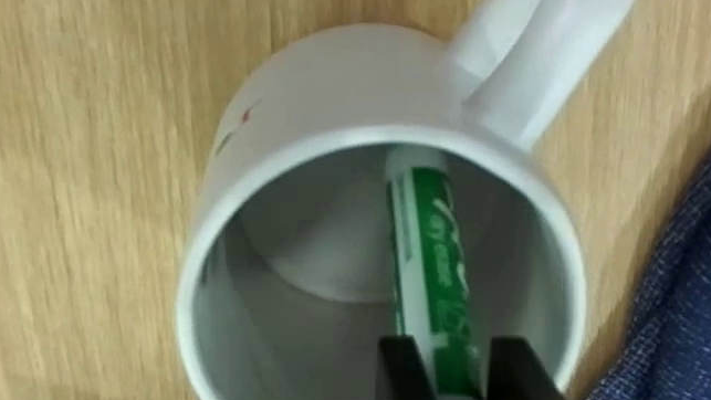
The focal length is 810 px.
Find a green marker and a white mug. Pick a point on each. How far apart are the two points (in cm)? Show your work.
Green marker: pixel (432, 290), depth ~ 18.1 cm
White mug: pixel (368, 87), depth ~ 17.1 cm
Difference in the image plane ~ 4.5 cm
Depth difference = 18.1 - 17.1 = 1.0 cm
Straight-line distance = sqrt(difference in the image plane**2 + depth difference**2) = sqrt(4.5**2 + 1.0**2) = 4.6 cm
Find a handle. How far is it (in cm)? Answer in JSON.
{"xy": [550, 13], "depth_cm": 16.0}
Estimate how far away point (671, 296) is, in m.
0.274
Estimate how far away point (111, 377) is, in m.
0.289
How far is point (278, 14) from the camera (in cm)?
23.4
